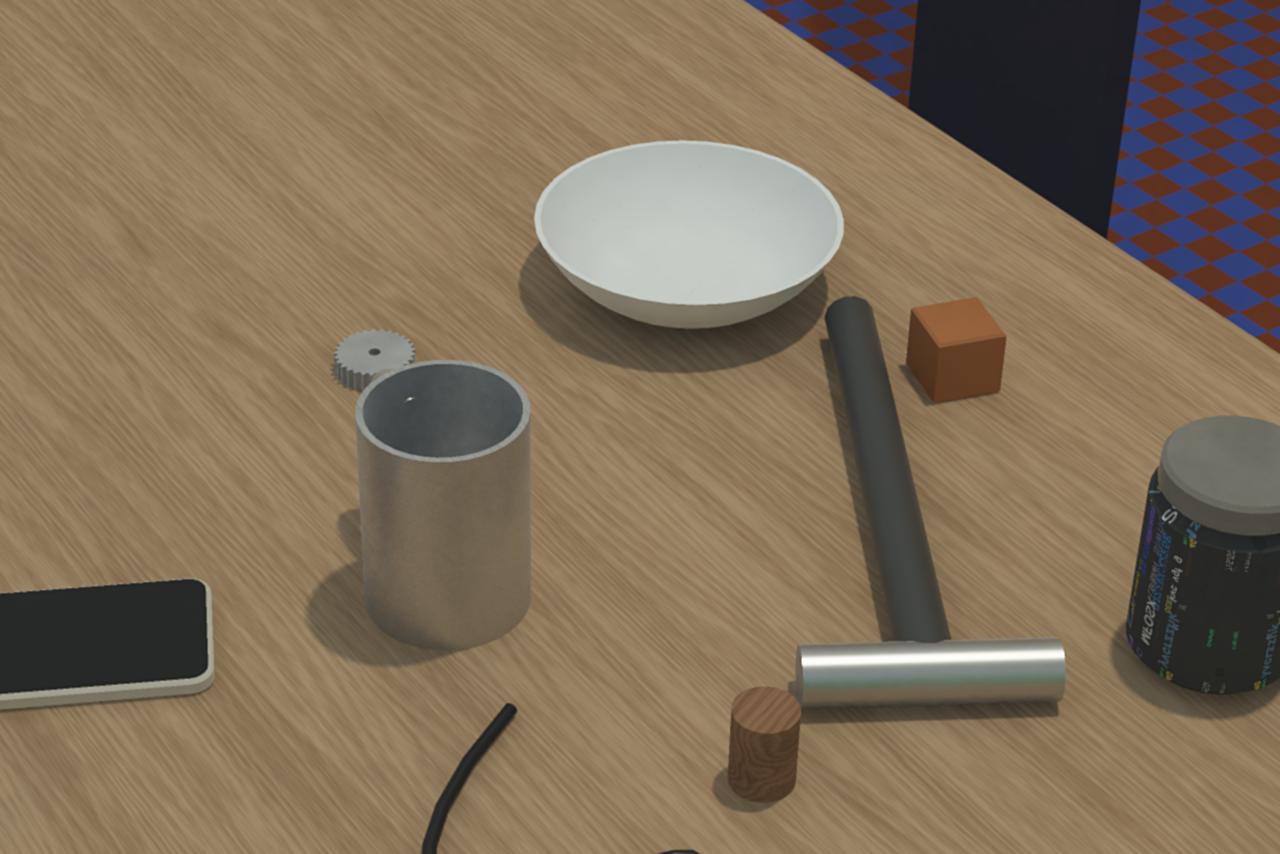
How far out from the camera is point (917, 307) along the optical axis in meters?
1.327

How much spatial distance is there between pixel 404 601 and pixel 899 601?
212 millimetres

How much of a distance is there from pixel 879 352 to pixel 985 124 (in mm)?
1462

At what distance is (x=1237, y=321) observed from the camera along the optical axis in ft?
9.684

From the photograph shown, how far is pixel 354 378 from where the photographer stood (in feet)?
4.325

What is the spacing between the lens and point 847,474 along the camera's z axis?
1.276 meters

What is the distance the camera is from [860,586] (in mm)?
1209

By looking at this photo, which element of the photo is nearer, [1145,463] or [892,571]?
[892,571]

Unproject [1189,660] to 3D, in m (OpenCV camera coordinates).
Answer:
(0.231, 0.098, 1.142)

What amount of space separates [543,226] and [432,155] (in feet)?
0.499

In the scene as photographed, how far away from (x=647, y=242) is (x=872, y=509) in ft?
0.869

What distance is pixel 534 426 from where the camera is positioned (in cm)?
130.1

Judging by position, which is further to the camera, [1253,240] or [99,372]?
[1253,240]

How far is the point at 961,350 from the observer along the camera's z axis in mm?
1307

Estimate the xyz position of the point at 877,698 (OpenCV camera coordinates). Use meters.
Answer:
(0.099, 0.113, 1.132)

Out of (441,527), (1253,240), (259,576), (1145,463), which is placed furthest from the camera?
(1253,240)

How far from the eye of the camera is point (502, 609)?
1.168 m
